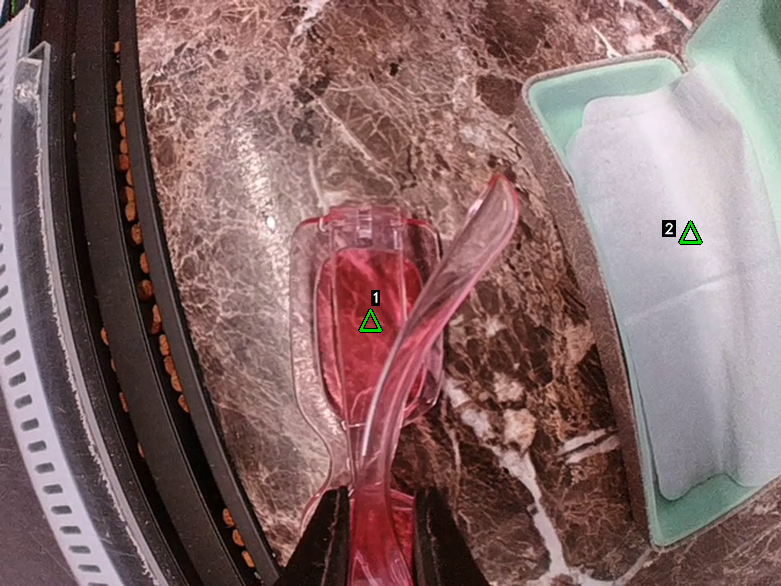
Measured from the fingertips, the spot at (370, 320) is 2.2 in away.
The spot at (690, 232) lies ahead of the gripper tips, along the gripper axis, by 1.9 in.
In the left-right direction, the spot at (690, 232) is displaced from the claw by 4.0 in to the right.
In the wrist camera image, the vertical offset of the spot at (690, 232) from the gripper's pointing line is 2.3 in up.
